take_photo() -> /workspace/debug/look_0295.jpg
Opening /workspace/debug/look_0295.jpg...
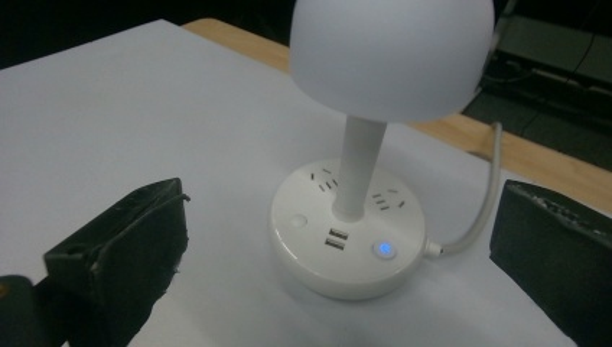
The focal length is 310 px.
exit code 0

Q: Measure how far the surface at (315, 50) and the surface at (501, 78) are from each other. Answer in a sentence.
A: Measured in 3D, the distance from the surface at (315, 50) to the surface at (501, 78) is 2.289 m.
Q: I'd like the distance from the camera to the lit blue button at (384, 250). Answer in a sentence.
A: As far as I can tell, the lit blue button at (384, 250) is 0.211 m from the camera.
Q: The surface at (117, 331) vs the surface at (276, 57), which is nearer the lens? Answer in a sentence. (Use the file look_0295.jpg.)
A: Of the surface at (117, 331) and the surface at (276, 57), nearest the camera position is the surface at (117, 331).
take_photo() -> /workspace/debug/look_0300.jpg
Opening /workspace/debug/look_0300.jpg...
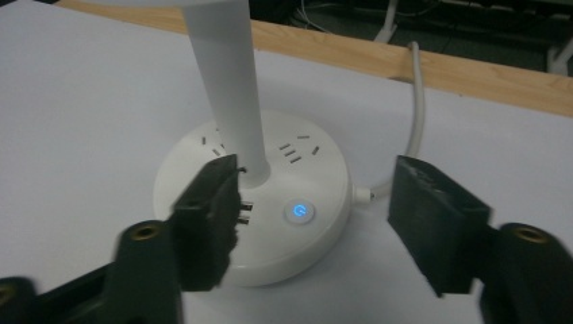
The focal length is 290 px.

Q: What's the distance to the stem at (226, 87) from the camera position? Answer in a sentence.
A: The camera is separated from the stem at (226, 87) by 0.119 m.
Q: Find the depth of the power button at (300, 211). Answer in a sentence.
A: The power button at (300, 211) is at a depth of 0.156 m.
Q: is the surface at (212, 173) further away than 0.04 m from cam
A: yes
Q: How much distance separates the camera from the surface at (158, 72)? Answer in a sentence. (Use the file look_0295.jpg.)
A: The surface at (158, 72) lies at roughly 0.421 m from the camera.
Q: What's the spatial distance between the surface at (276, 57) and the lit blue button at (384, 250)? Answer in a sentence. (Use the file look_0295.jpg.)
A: The vector from the surface at (276, 57) to the lit blue button at (384, 250) has a length of 0.388 m.
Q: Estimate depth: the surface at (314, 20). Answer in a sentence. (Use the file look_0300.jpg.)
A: The camera's distance to the surface at (314, 20) comes out to 1.830 m.
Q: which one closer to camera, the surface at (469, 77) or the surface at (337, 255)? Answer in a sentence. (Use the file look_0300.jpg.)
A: In the depth comparison of the surface at (469, 77) and the surface at (337, 255), the closer one is the surface at (337, 255).
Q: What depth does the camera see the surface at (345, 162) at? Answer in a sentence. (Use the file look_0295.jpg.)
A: The camera's distance to the surface at (345, 162) comes out to 0.196 m.
